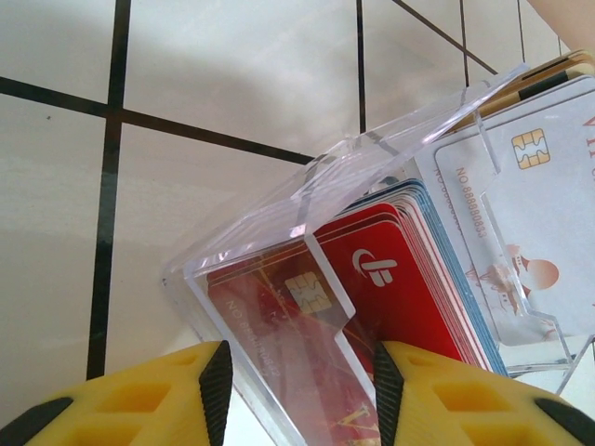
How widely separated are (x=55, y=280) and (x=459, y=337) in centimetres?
9.5

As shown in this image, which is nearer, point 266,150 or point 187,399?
point 187,399

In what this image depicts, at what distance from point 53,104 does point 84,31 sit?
23 millimetres

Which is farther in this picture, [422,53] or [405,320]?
[422,53]

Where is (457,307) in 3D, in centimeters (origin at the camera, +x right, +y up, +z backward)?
(3.6, -1.8, -8.2)

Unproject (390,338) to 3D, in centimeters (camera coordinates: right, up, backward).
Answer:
(2.3, -2.7, -8.8)

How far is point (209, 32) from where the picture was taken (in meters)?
0.120

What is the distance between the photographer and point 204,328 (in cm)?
10.8

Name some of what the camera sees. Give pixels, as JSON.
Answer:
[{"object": "clear plastic box", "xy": [270, 228]}, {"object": "credit cards", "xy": [372, 279]}]

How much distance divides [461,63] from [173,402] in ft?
0.813

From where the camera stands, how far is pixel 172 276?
104mm

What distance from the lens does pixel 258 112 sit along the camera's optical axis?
129 millimetres

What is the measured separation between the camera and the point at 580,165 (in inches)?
4.46

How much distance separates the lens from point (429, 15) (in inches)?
8.33

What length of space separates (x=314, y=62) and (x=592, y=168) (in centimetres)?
10.4

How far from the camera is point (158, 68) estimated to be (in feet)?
0.355

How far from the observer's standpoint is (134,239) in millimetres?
99

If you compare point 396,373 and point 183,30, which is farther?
point 183,30
